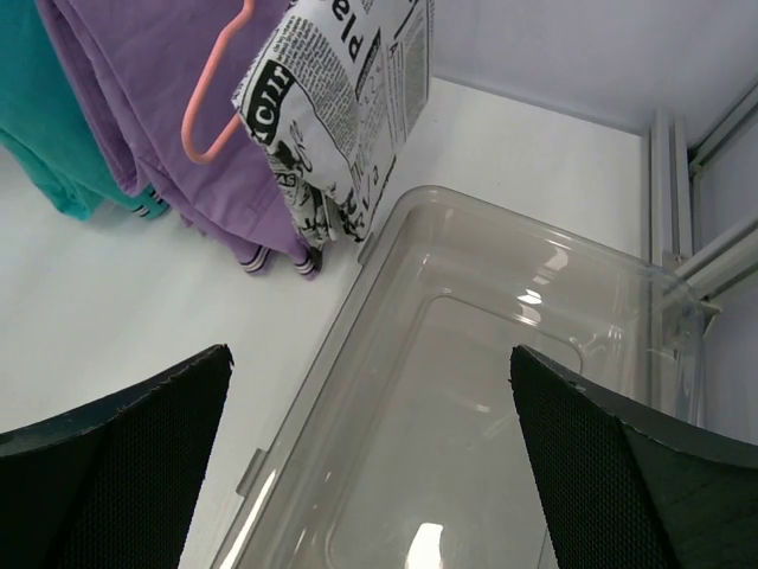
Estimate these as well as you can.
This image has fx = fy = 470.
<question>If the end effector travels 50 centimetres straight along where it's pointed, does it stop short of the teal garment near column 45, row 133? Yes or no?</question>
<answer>No.</answer>
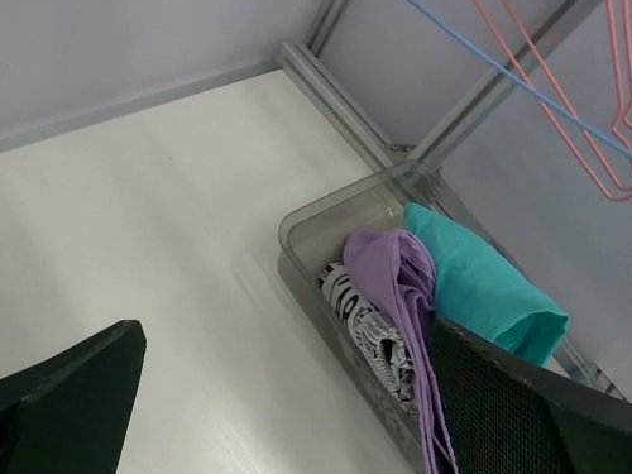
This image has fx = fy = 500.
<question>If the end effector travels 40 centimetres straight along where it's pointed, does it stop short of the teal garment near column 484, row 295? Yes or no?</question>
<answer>No.</answer>
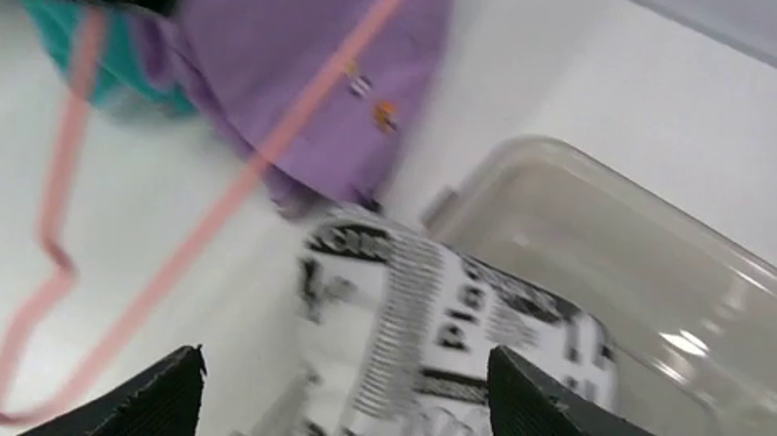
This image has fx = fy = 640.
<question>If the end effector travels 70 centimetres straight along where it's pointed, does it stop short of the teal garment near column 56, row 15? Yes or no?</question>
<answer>No.</answer>
